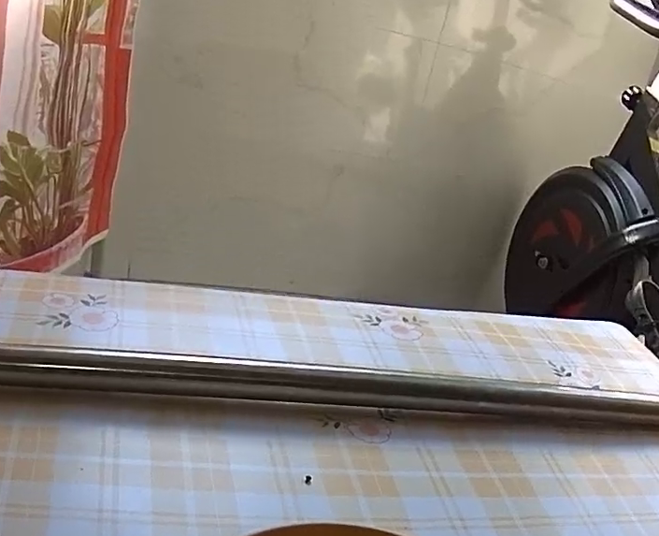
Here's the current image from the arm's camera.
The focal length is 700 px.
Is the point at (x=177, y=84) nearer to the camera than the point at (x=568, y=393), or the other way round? the point at (x=568, y=393)
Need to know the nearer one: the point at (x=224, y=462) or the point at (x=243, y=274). the point at (x=224, y=462)
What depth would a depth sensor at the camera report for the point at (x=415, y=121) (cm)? 162 cm
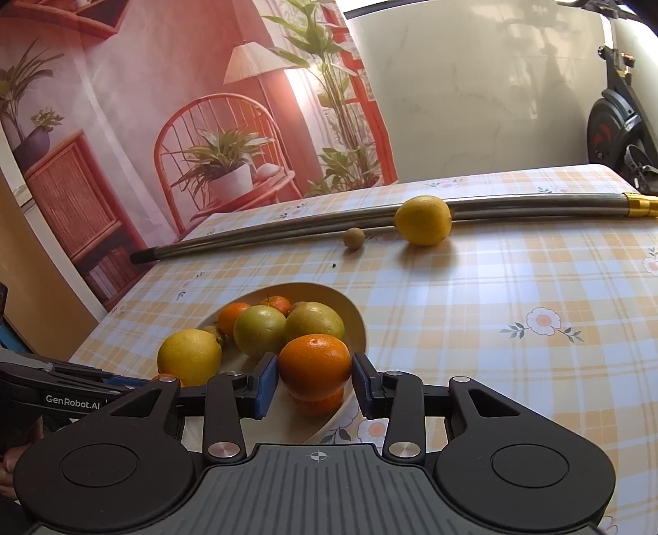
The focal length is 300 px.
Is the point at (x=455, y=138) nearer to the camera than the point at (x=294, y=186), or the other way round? the point at (x=294, y=186)
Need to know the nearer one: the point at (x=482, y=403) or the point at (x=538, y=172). the point at (x=482, y=403)
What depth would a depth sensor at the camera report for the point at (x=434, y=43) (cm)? 93 cm
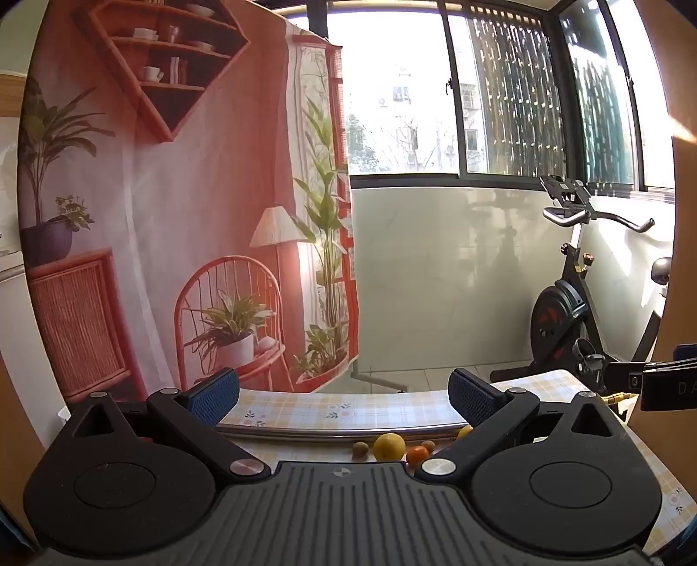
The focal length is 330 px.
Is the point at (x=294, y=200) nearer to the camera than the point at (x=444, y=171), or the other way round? the point at (x=294, y=200)
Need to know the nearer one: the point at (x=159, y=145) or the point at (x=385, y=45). the point at (x=159, y=145)
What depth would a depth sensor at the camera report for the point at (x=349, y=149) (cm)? 159 cm
